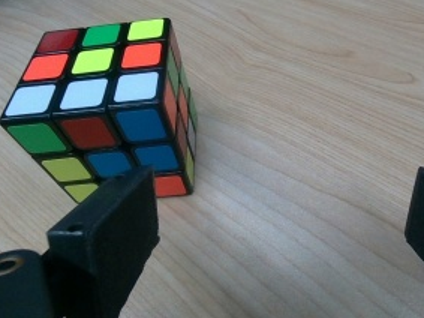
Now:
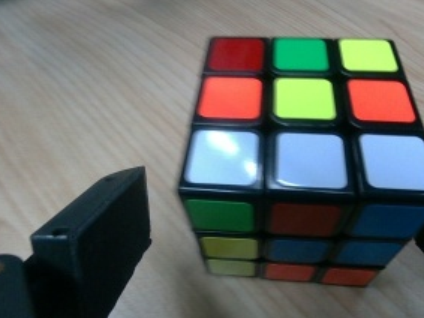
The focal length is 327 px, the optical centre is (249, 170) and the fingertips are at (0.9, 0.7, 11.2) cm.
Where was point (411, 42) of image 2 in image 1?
[258, 24]
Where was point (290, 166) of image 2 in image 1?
[71, 99]
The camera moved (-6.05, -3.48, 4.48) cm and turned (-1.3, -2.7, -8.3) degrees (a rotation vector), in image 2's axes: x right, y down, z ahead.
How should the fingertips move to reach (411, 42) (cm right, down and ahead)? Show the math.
Match in image 1: (258, 24)
Lens distortion: small
Corrected for the turn = (258, 24) rotated by (1.3, 2.7, 8.3) degrees = (295, 18)
Disparity in x = 295 - 411 = -116 px
Pixels from centre = 295 - 249 = 46 px
Depth = (focal length * move right - pixels from centre * move ahead) / disparity = (327 * (-6.05) - 46 * 4.48) / (-116) = (-1978.35 - 206.08) / (-116) = -2184.43 / (-116) = 18.8 cm
Right of the camera = (x - centre x) * depth / focal length = (411 - 249) * 18.8 / 327 = 9.3 cm
Down from the camera = (y - centre y) * depth / focal length = (42 - 170) * 18.8 / 327 = -7.4 cm
Offset = (right, down, depth) - fingertips = (9.3, -7.4, 18.8) - (0.9, 0.7, 11.2) = (8.4, -8.1, 7.6) cm
Between the fingers? no
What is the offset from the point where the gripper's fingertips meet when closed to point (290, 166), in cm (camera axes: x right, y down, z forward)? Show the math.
Match in image 1: (71, 99)
Lens distortion: small
Corrected for the turn = (71, 99) rotated by (1.3, 2.7, 8.3) degrees = (102, 69)
Disparity in x = 102 - 290 = -188 px
Pixels from centre = 102 - 249 = -147 px
Depth = (focal length * move right - pixels from centre * move ahead) / disparity = (327 * (-6.05) - (-147) * 4.48) / (-188) = (-1978.35 - (-658.56)) / (-188) = -1319.79 / (-188) = 7.0 cm
Right of the camera = (x - centre x) * depth / focal length = (290 - 249) * 7.0 / 327 = 0.9 cm
Down from the camera = (y - centre y) * depth / focal length = (166 - 170) * 7.0 / 327 = -0.1 cm
Offset = (right, down, depth) - fingertips = (0.9, -0.1, 7.0) - (0.9, 0.7, 11.2) = (0.0, -0.8, -4.2) cm
Between the fingers? no
